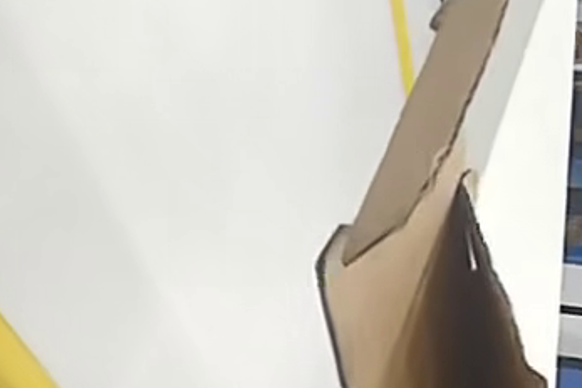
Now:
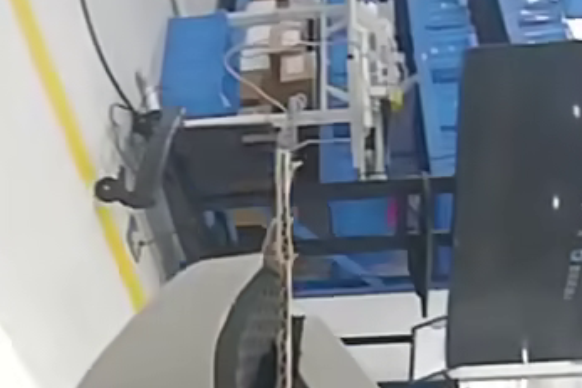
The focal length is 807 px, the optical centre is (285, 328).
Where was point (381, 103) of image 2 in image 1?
out of view
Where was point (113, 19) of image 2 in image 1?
out of view
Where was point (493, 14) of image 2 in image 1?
out of view
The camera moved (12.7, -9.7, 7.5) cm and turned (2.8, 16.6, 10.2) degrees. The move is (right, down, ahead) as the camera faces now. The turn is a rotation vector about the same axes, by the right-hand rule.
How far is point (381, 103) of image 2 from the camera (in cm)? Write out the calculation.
Same point in image 1: out of view, so can't triangulate
Depth: about 280.6 cm
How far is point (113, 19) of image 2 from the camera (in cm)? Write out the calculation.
Same point in image 1: out of view, so can't triangulate
Depth: about 245.5 cm
